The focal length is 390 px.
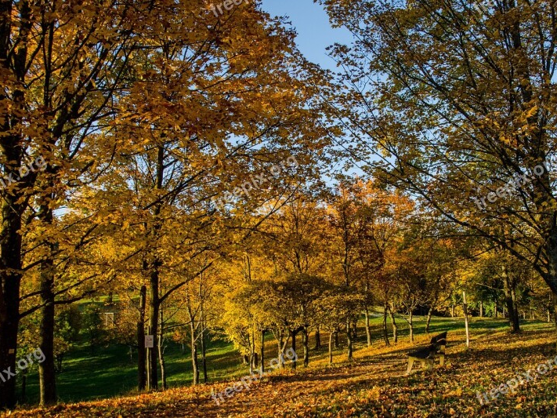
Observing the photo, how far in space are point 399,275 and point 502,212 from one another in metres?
17.3

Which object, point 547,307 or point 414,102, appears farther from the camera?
point 547,307

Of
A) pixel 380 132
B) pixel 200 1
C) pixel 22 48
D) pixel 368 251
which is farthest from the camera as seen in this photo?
pixel 368 251

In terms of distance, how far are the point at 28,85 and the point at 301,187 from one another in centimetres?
747

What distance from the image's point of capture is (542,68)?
7870 mm

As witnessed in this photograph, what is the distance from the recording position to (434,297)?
2578 cm

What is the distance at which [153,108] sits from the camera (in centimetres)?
451

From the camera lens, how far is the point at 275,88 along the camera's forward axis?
8047 mm

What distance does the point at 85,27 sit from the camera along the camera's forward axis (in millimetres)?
4668

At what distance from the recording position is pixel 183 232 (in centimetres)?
722

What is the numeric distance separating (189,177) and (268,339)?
3425 cm

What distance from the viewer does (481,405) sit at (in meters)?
5.76

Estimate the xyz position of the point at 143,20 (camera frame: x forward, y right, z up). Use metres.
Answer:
(4.92, -1.70, 2.37)

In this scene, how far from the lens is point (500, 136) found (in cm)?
703

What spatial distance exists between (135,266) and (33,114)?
313 cm

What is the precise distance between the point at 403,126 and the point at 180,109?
20.5 feet

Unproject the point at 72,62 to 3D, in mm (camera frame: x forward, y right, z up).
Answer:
(6201, -3278, 2329)

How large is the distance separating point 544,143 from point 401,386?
5.69 metres

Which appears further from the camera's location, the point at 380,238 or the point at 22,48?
the point at 380,238

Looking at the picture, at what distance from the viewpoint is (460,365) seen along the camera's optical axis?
34.7 ft

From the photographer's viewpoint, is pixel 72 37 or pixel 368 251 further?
pixel 368 251

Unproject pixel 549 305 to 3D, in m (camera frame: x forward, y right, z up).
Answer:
(29.61, 20.19, -7.18)

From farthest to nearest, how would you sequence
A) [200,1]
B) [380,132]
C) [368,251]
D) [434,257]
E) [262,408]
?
1. [368,251]
2. [434,257]
3. [380,132]
4. [262,408]
5. [200,1]
